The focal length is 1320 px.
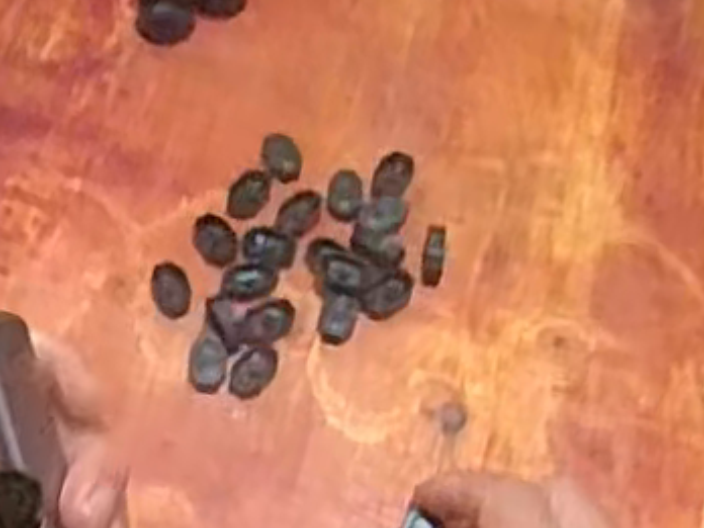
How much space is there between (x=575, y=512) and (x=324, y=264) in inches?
5.82

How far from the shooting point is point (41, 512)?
0.342 metres

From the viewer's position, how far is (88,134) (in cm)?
54.9

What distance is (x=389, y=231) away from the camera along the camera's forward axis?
532 millimetres

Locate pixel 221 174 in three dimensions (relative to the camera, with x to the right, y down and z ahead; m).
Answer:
(-0.054, -0.037, 0.543)

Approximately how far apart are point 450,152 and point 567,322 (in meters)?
0.090

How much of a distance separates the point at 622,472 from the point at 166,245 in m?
0.191

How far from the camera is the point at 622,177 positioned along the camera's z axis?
563 millimetres

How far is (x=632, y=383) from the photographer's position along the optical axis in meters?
0.512

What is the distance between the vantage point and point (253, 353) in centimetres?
50.1

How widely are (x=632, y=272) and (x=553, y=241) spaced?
32 millimetres

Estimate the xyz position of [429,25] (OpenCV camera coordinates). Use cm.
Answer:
(3.3, -10.5, 59.7)

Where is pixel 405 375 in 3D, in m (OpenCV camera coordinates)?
(0.019, 0.042, 0.505)

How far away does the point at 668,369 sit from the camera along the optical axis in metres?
0.515

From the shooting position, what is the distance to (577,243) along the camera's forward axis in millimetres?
544

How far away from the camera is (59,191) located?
53.3cm

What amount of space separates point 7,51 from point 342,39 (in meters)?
0.148
